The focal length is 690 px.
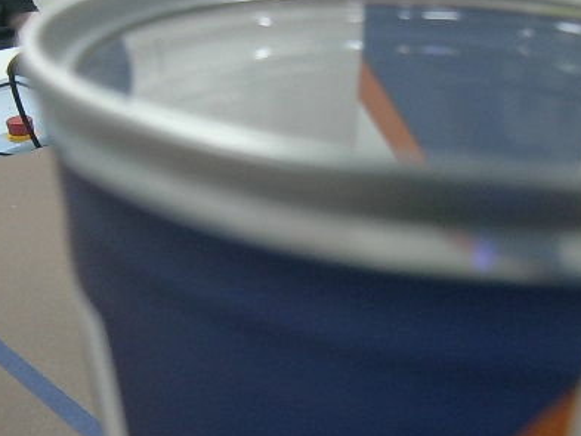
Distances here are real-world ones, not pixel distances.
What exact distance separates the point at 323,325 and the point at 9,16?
170.4 centimetres

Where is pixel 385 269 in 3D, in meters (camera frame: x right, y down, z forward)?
(0.012, 0.007, 0.090)

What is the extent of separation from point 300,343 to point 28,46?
17.0cm

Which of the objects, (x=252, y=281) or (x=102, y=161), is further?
(x=102, y=161)

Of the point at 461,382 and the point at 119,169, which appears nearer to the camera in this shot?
the point at 461,382

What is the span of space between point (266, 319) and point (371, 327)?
0.048ft

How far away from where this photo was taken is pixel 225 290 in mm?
98

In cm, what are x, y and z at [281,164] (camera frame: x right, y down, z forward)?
(-0.1, -0.8, 10.6)

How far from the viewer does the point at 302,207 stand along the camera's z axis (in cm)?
10.2

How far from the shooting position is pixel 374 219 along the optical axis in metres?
0.098

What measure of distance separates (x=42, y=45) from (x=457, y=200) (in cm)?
16.9

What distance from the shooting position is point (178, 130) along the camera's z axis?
4.62 inches

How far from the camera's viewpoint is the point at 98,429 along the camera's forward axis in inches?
11.92

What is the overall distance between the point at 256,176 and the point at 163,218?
16 millimetres

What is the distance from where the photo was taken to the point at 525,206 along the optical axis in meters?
0.103

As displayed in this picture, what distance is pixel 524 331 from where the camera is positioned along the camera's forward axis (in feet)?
0.291

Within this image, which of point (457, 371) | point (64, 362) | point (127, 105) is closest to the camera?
point (457, 371)

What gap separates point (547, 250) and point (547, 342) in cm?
1.4

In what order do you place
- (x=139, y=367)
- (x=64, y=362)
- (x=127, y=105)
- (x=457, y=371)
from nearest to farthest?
(x=457, y=371) < (x=139, y=367) < (x=127, y=105) < (x=64, y=362)

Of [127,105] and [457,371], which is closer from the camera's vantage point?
[457,371]

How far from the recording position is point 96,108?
0.125 m

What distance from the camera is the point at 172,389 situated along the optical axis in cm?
10.3

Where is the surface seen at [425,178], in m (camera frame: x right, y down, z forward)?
(0.020, -0.006, 0.101)
